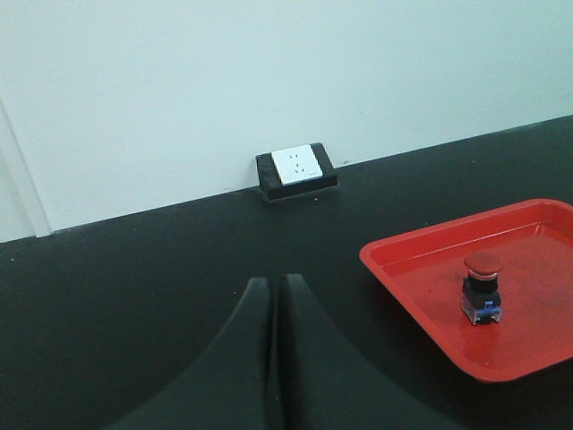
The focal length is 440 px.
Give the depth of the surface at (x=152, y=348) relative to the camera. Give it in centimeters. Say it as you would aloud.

fifty-four centimetres

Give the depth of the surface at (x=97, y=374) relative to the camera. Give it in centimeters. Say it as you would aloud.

fifty-one centimetres

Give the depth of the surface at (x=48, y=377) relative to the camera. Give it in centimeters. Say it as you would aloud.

fifty-one centimetres

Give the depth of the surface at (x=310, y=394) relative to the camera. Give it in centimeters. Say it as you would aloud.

seven centimetres

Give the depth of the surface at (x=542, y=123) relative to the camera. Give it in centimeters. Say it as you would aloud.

one hundred nine centimetres

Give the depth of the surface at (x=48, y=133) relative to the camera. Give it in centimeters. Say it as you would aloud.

eighty-one centimetres

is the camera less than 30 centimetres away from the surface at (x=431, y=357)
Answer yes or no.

no

